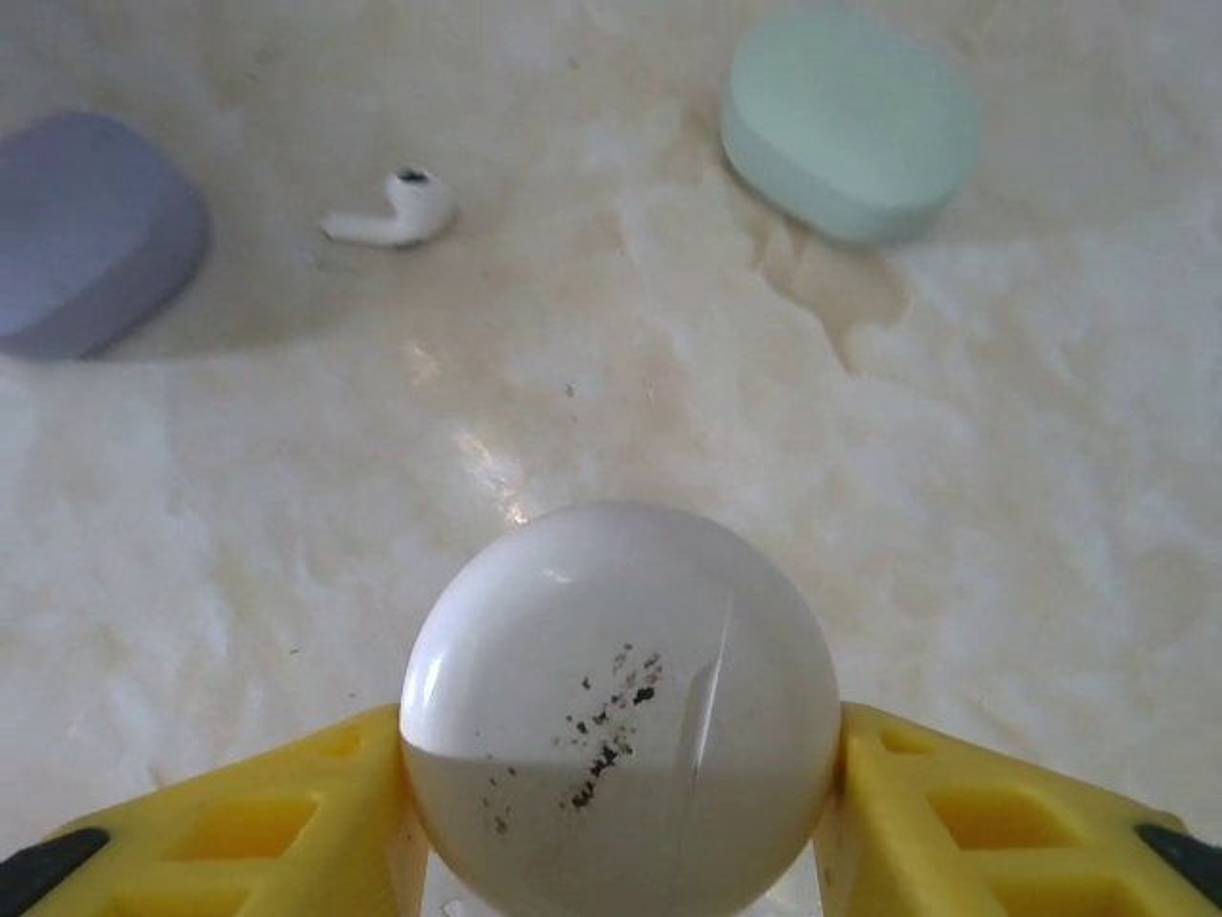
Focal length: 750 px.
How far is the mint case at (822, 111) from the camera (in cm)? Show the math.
Physical size: about 5.8 cm
Opposite edges: (733, 61), (957, 189)
Apparent size = sqrt((957 - 733)^2 + (189 - 61)^2) = 258 px
Distance = focal length * physical size / apparent size = 750 * 5.8 / 258 = 16.9 cm
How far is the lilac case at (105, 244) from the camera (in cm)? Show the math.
Physical size: about 5.1 cm
Opposite edges: (105, 115), (105, 348)
Apparent size = 348 - 115 = 233 px
Distance = focal length * physical size / apparent size = 750 * 5.1 / 233 = 16.4 cm
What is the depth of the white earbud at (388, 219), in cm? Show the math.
Physical size: about 2.7 cm
Opposite edges: (353, 241), (444, 185)
Apparent size = sqrt((444 - 353)^2 + (241 - 185)^2) = 107 px
Distance = focal length * physical size / apparent size = 750 * 2.7 / 107 = 18.9 cm
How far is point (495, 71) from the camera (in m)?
0.193
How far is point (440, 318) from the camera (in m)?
0.181
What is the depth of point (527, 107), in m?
0.192
